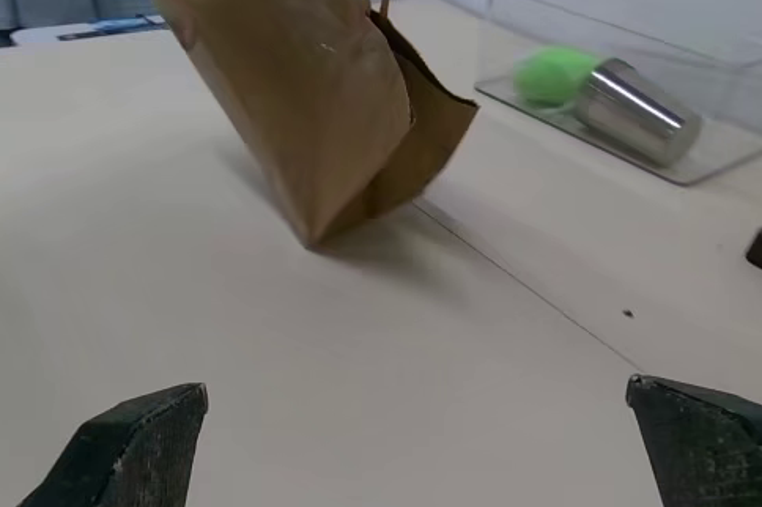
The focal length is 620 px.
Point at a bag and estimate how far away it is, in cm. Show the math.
Pixel: (336, 104)
Endpoints: (229, 114), (386, 19)
Size in pixels = sqrt((386 - 229)^2 + (114 - 19)^2) = 184 px
Actual size: about 9.6 cm
Distance = focal length * actual size / size in pixels = 620 * 9.6 / 184 = 32.3 cm
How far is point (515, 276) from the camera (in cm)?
37.0
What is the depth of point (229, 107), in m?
0.337
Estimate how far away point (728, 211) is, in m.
0.459
